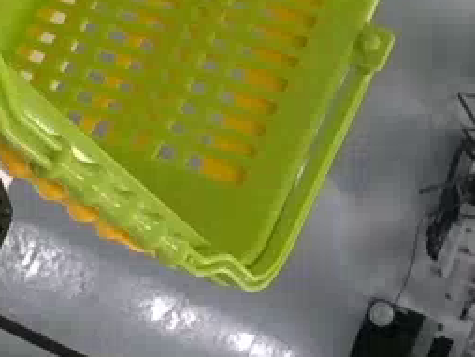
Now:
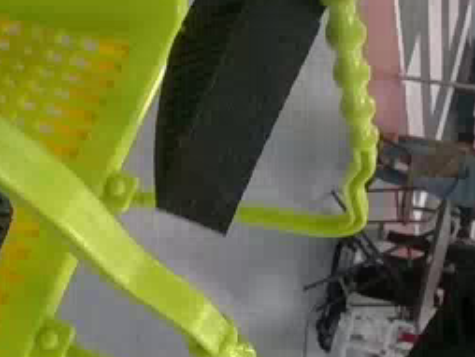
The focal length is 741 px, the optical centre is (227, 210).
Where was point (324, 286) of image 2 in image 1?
[438, 192]
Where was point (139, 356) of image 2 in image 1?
hidden
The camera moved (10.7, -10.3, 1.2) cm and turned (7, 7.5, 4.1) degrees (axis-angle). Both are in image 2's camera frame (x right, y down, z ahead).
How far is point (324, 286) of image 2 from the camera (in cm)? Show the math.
Same point in image 1: (438, 192)
Lens distortion: small
With the camera's turn undone = (438, 192) rotated by (-7, -7.5, -4.1) degrees = (338, 271)
Disparity in y = 271 − 286 = -15 px
Pixels from centre = 271 − 210 = 61 px
Depth = (focal length × move down − pixels from centre × move ahead) / disparity = (741 × (-10.3) − 61 × 1.2) / (-15) = (-7632.3 − 73.2) / (-15) = -7705.5 / (-15) = 513.7 cm
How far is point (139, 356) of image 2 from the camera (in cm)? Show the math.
Same point in image 1: hidden, so can't triangulate
Depth by eye ≈ 261.0 cm
